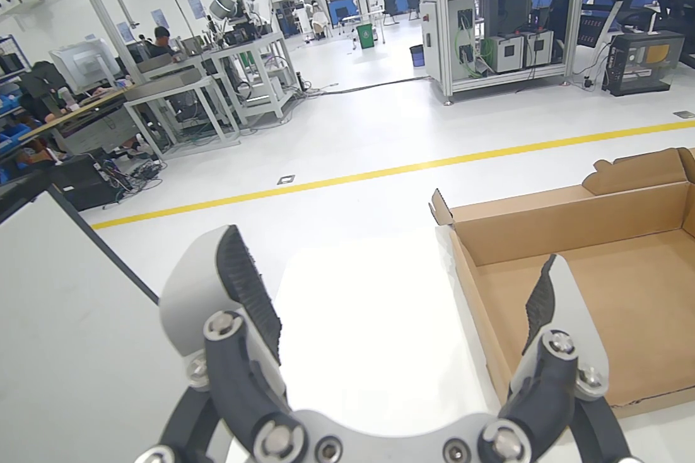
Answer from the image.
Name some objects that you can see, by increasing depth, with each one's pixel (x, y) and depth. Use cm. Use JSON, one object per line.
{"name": "black computer tower", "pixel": [637, 62], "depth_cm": 230.1}
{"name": "black computer tower", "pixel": [79, 178], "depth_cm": 240.5}
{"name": "black computer monitor", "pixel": [137, 50], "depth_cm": 326.0}
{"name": "metal frame workbench", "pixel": [263, 99], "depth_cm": 332.8}
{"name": "blue bin", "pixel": [417, 52], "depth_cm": 415.2}
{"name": "green bin", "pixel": [365, 33], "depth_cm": 560.6}

